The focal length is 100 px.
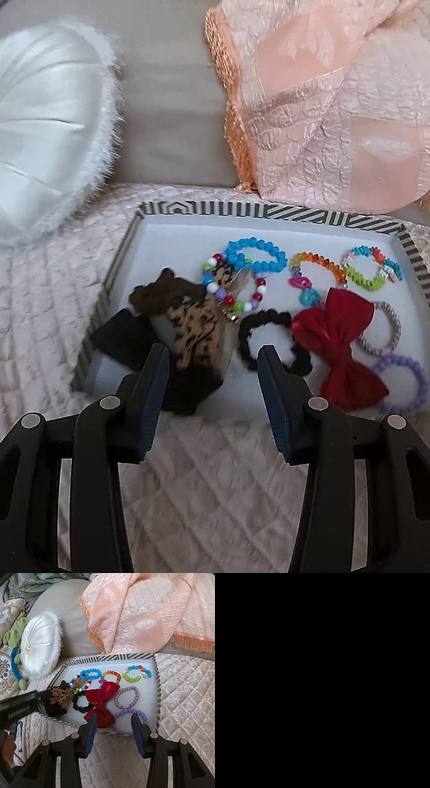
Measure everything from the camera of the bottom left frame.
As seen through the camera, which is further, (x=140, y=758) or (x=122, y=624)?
(x=122, y=624)

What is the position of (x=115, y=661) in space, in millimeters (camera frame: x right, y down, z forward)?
(26, -61, 322)

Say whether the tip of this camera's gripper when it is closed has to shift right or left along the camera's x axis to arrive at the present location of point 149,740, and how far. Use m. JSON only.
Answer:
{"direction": "right", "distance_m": 0.026}

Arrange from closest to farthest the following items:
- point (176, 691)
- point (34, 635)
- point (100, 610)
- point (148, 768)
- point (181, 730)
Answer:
point (148, 768) → point (181, 730) → point (176, 691) → point (100, 610) → point (34, 635)

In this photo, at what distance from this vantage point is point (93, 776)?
0.12 m

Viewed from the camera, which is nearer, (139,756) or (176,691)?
(139,756)

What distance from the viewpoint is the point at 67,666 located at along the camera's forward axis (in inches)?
15.54

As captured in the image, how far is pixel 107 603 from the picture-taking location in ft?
0.92

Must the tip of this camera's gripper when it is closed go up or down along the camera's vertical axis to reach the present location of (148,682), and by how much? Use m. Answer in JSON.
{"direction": "up", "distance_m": 0.046}

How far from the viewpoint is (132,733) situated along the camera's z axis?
0.549 ft

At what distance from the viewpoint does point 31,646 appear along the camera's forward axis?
0.40m

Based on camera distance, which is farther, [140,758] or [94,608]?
[94,608]

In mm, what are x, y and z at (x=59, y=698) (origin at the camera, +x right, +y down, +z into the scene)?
(-126, 43, 242)

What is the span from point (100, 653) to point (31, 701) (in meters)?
0.41

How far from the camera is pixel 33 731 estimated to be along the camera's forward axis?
0.23 meters

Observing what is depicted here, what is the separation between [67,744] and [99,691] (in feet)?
0.57

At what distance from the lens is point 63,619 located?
16.18 inches

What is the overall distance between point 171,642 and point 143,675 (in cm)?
16.3

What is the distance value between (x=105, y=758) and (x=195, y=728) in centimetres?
18.3

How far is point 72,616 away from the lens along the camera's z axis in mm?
396

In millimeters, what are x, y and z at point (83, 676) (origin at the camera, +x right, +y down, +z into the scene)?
(-73, -14, 310)

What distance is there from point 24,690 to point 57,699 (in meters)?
0.42

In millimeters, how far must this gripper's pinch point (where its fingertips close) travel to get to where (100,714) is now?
75

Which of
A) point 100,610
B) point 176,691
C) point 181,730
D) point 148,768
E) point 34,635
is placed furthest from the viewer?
point 34,635

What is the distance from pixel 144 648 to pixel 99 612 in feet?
0.66

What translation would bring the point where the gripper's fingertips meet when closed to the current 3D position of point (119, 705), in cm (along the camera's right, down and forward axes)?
(1.9, 0.5, 8.7)

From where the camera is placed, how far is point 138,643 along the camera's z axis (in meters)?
0.32
